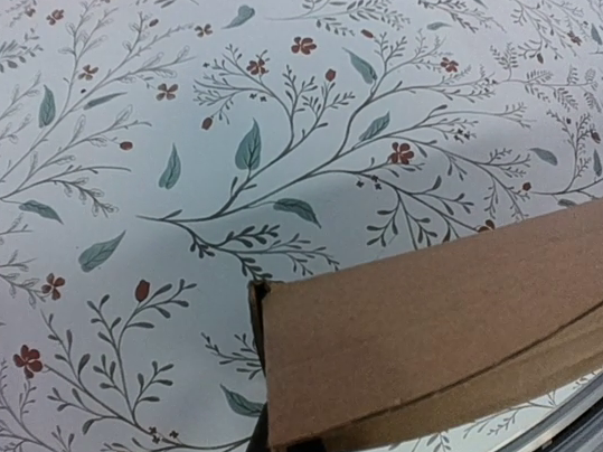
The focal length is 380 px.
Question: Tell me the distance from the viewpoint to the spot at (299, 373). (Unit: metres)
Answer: 0.076 metres

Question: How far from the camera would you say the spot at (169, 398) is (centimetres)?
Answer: 17.1 centimetres

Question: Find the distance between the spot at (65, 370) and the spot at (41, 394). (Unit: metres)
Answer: 0.022 metres

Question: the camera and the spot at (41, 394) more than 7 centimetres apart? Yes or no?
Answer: yes

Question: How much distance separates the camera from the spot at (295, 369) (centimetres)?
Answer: 7.7 centimetres

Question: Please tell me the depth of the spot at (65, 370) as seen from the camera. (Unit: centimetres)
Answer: 16.7 centimetres

